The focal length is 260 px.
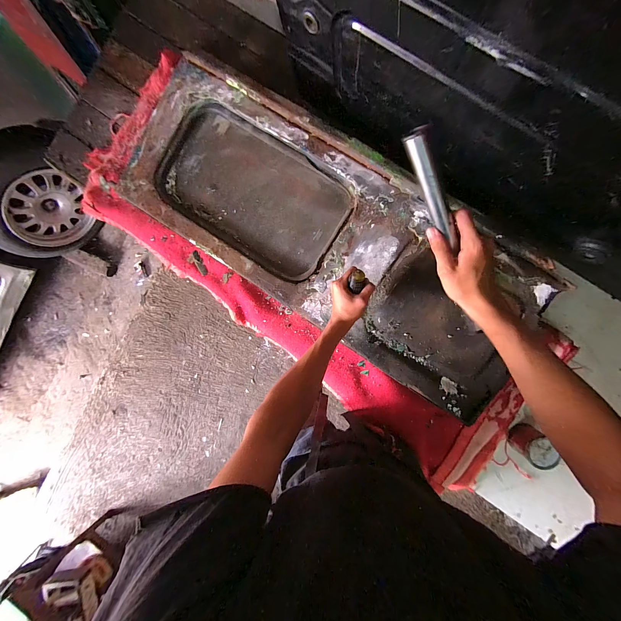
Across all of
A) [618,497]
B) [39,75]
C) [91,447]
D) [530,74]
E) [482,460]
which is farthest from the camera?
[91,447]

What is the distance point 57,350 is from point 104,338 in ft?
1.043

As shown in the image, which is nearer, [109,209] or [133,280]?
[109,209]

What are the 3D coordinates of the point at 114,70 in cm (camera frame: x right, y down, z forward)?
(-53.4, -65.4, 71.3)

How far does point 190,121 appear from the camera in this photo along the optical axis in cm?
61.4

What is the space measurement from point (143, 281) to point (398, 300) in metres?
1.490

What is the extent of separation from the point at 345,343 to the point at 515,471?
519 millimetres

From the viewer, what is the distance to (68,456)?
1.499 meters

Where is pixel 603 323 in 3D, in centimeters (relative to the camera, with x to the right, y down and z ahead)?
(66.6, 2.9, 59.5)

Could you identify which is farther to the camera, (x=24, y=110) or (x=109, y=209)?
(x=24, y=110)

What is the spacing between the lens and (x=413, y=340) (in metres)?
0.581

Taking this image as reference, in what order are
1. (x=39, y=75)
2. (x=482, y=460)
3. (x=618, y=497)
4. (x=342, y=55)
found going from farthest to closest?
(x=39, y=75), (x=482, y=460), (x=342, y=55), (x=618, y=497)

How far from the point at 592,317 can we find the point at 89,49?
1.435 m

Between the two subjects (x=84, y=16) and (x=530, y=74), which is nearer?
(x=530, y=74)

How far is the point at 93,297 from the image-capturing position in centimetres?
154.5

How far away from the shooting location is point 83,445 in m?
1.465

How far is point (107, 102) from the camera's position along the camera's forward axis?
70.7cm

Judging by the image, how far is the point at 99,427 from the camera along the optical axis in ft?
4.749

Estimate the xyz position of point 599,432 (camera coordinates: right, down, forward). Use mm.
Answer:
(315, 133, 285)

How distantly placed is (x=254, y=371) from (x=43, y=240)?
1.239 meters

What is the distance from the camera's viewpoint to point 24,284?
4.466 feet

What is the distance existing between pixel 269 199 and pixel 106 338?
1.496 meters

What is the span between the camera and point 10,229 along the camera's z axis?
1.182 m
